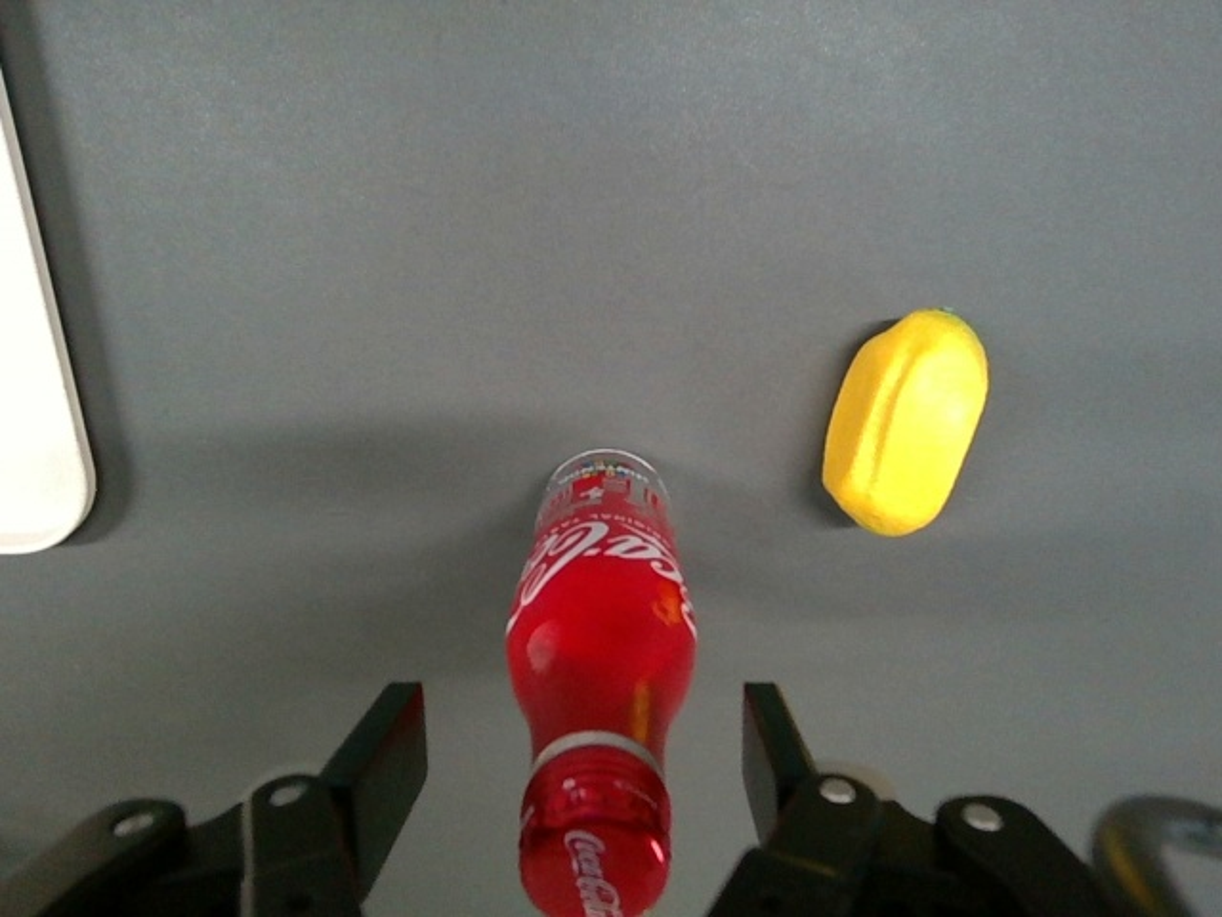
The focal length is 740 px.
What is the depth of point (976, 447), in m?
0.296
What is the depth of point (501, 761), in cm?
33.4
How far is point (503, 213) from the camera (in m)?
0.268
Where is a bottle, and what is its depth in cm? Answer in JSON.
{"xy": [600, 639], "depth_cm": 16.8}
